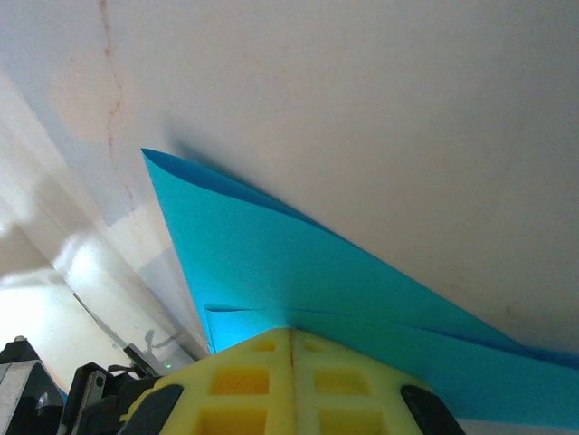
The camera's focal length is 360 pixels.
(1) How far away from the viewer does the spot at (x=206, y=133) sit? Measure in centimetres. Format: JSON
Solution: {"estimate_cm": 6.7}
(2) Which is closer to the camera if you compare the spot at (x=45, y=397) and the spot at (x=19, y=222)? Format: JSON
Solution: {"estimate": "spot at (x=45, y=397)"}
(3) please estimate depth for the spot at (x=173, y=323)
Measure in centimetres. Format: JSON
Solution: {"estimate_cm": 20.3}
(4) Say whether the spot at (x=384, y=414) is located less than 7 cm from the camera that shot this. Format: JSON
Solution: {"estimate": true}
(5) What is the distance between the camera and the spot at (x=204, y=279)? Measure in centimetres. Format: JSON
Solution: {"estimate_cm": 9.8}
